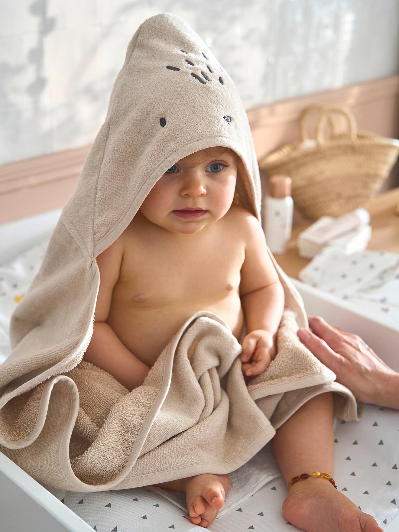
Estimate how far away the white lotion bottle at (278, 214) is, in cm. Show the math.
Edge pixels: (280, 175), (276, 254)
Physical span ~ 22.0 cm
Span in pixels = sqrt((280 - 276)**2 + (254 - 175)**2) = 79 px
Focal length ~ 580 px
Distance = focal length * physical span / span in pixels = 580 * 22.0 / 79 = 161.5 cm
